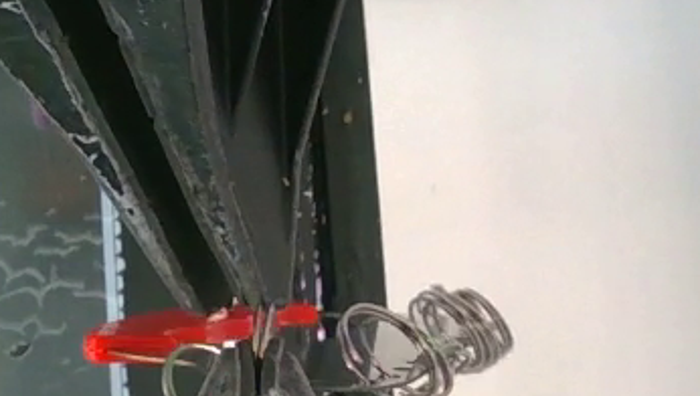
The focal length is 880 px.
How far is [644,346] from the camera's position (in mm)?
468

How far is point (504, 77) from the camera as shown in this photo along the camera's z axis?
0.50 meters

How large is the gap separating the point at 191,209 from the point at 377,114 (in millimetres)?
366

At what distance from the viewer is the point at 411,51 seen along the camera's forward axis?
0.51 m

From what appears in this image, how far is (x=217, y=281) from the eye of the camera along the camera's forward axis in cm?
15.5

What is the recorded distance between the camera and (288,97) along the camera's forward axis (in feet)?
0.53

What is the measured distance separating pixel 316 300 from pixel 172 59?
369 millimetres

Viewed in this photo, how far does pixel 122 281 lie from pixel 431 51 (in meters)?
0.22

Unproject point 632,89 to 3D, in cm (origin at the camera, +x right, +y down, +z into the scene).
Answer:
(15.0, -5.7, 49.1)

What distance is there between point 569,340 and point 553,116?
123 mm

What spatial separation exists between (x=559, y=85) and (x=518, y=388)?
16.7cm

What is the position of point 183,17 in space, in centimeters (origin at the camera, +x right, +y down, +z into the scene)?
(-2.3, -2.5, 12.1)

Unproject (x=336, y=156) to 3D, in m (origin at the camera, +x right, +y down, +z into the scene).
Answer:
(-0.009, -0.023, 0.509)

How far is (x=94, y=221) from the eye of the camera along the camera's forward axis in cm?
51.2

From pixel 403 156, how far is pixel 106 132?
0.37 m

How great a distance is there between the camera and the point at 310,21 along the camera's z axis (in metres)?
0.16

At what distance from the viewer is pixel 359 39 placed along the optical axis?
0.52m

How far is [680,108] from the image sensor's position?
0.49 m
